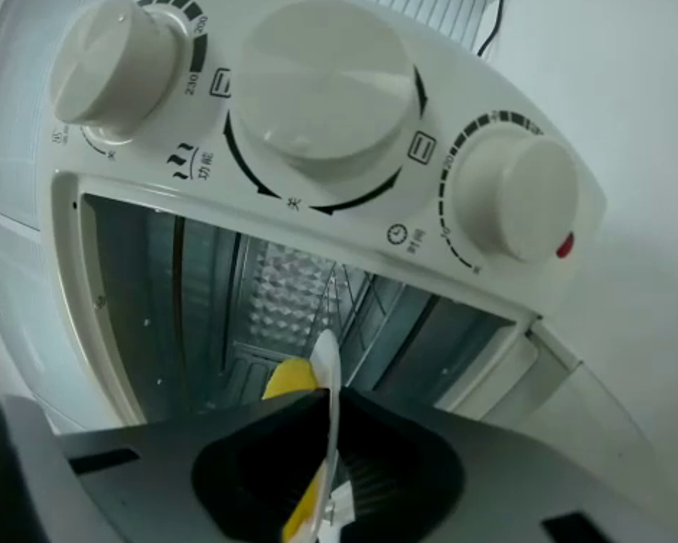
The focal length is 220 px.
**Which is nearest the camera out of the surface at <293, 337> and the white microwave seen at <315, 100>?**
The white microwave seen at <315, 100>

